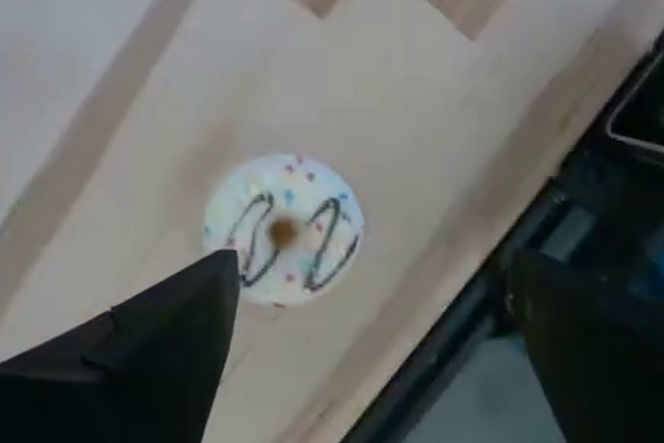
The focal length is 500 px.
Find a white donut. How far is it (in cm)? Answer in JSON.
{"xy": [283, 189], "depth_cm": 16.6}
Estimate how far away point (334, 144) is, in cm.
16.6
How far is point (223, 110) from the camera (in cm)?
15.9
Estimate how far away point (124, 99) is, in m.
0.154
